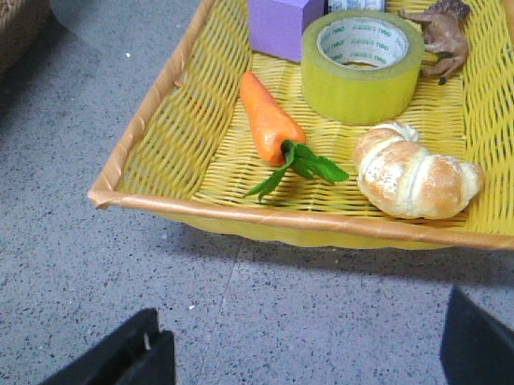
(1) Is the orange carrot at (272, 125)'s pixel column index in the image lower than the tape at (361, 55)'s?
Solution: Yes.
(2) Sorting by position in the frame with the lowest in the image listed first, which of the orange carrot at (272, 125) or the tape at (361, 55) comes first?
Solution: The orange carrot.
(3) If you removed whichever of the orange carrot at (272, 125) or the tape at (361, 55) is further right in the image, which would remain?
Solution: The orange carrot.
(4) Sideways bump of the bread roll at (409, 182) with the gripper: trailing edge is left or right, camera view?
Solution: Left.
